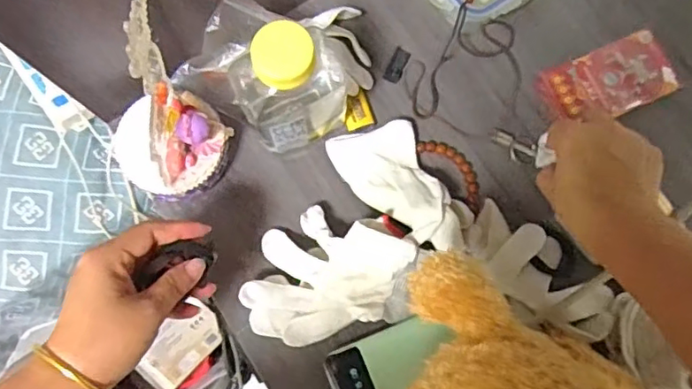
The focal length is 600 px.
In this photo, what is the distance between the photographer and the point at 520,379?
303 mm

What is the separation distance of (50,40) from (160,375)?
32.24 inches

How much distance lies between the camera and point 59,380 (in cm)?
32.1

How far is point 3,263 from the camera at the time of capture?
794mm

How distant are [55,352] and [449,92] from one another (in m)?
0.38

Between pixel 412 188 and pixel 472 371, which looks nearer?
pixel 472 371

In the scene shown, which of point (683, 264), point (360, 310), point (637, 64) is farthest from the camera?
point (637, 64)

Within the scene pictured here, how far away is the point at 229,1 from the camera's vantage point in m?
0.45

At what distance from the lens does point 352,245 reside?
460 mm

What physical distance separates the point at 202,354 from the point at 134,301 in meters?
0.83

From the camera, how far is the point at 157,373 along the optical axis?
106.7 centimetres

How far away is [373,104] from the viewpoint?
0.53 metres

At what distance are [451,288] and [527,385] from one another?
0.205ft

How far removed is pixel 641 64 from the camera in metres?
0.51

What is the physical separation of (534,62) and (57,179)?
0.61m

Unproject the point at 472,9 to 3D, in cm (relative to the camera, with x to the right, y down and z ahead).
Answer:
(10.3, -15.2, 49.2)

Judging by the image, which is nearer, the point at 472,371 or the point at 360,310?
the point at 472,371

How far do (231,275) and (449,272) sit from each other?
0.23m

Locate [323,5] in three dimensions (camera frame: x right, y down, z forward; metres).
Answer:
(-0.021, -0.172, 0.541)

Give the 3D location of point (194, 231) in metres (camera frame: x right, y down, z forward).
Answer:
(-0.104, 0.025, 0.403)

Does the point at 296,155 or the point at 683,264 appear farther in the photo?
the point at 296,155

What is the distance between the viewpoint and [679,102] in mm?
541

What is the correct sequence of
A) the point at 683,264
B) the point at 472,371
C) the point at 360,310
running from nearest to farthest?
the point at 472,371, the point at 683,264, the point at 360,310
